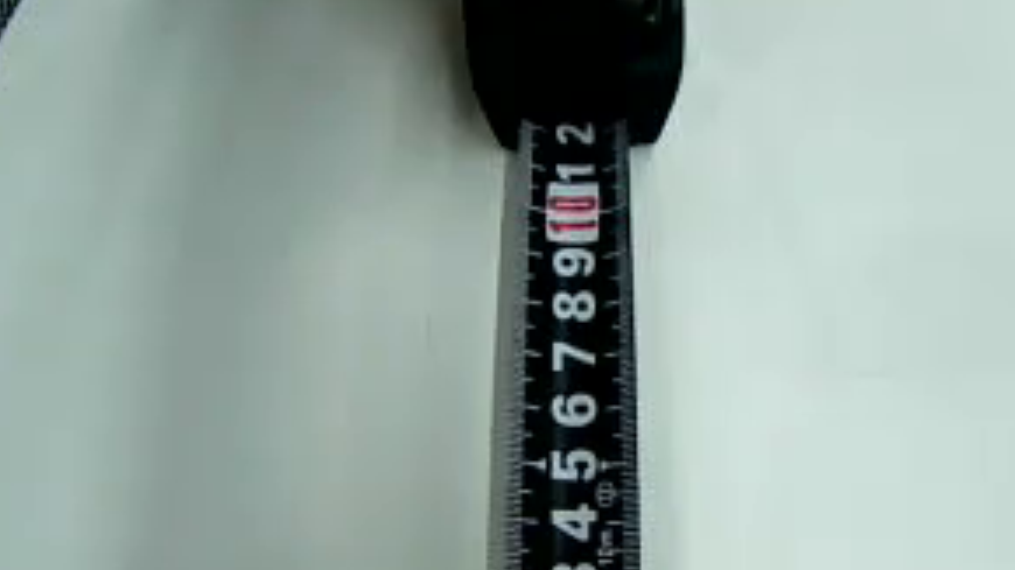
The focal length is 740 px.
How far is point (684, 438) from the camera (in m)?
0.14
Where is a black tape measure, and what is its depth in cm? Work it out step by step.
Position in the image: (565, 400)
Edge pixels: (502, 445), (635, 445)
Size in the image = 635 − 502 = 133 px
Physical size ≈ 2.3 cm
Depth = focal length × physical size / size in the image = 740 × 2.3 / 133 = 12.8 cm
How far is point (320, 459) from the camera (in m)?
0.14
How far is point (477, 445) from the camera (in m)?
0.14
